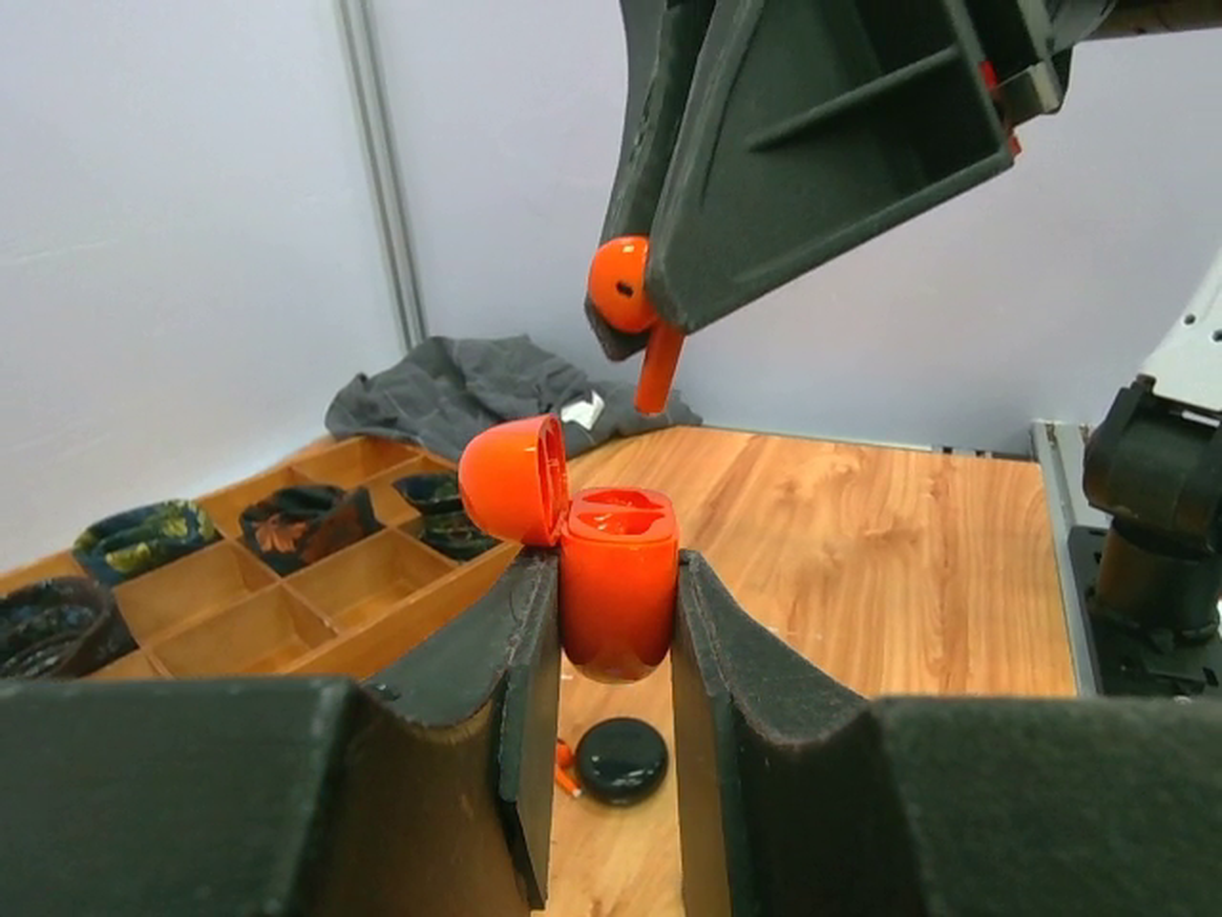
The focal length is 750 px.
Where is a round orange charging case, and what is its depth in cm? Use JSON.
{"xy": [613, 533], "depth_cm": 12.3}
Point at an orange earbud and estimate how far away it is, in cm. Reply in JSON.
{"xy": [617, 268], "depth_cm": 12.3}
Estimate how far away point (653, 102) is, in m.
0.147
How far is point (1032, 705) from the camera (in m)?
0.033
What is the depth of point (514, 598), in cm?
10.9
